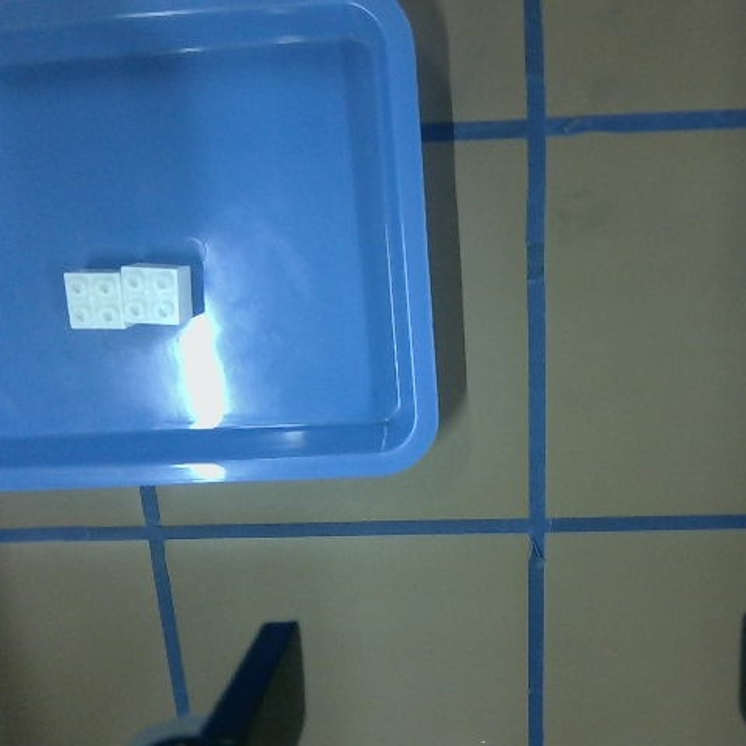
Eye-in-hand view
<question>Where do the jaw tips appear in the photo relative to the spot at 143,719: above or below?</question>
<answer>Above.</answer>
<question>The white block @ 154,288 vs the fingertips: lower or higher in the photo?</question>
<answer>Higher.</answer>
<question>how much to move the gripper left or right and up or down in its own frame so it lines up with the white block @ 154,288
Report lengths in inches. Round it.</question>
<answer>Left 7 inches, then up 3 inches.</answer>
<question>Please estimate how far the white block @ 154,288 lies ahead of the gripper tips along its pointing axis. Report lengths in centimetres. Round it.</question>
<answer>25 centimetres.</answer>
